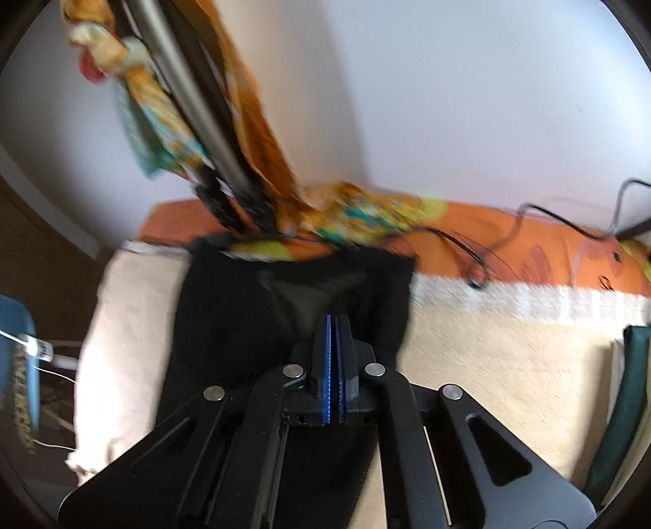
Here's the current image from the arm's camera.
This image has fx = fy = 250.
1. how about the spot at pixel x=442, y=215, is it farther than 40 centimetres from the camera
no
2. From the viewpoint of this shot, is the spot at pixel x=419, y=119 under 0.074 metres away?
no
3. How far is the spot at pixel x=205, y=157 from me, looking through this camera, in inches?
6 inches
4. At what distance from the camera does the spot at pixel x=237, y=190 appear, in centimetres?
18 centimetres
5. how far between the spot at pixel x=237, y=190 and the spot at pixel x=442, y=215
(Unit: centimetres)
17 centimetres
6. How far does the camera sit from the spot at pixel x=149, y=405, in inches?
7 inches
